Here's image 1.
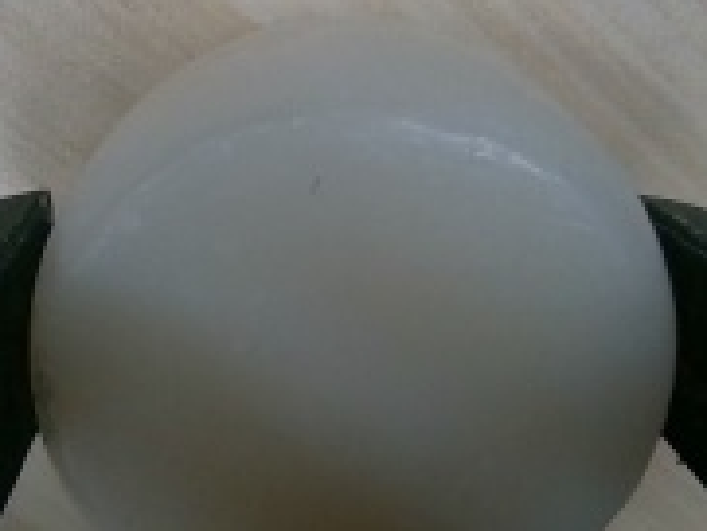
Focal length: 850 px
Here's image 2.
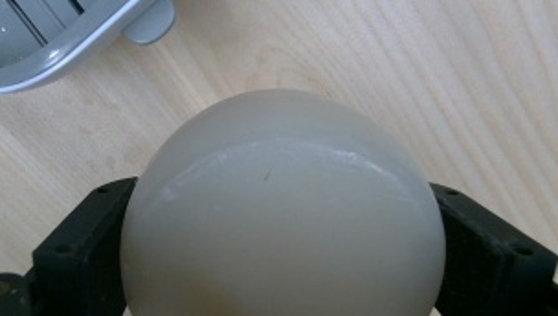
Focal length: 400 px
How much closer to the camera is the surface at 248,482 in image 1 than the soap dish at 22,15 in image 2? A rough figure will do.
51mm.

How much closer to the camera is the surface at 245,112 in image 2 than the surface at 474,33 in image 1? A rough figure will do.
31mm.

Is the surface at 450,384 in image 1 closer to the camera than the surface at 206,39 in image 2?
Yes.

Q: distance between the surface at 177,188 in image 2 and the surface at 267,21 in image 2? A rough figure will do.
127mm.

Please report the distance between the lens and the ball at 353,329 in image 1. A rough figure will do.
74mm.

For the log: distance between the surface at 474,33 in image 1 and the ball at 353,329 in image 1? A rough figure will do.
49mm.

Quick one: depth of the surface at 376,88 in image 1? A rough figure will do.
70mm.

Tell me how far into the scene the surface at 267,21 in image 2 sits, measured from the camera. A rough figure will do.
177mm.

